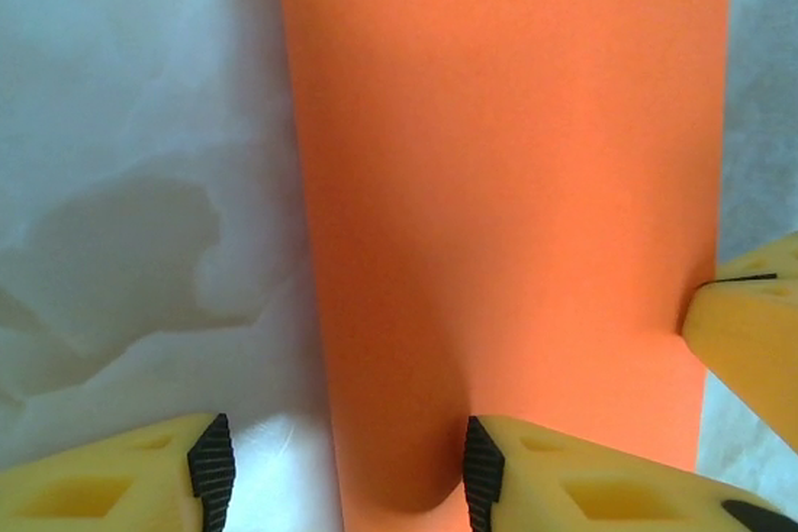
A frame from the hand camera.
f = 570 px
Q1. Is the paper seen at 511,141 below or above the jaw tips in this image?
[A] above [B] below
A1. A

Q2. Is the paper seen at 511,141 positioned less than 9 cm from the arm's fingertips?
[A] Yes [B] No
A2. A

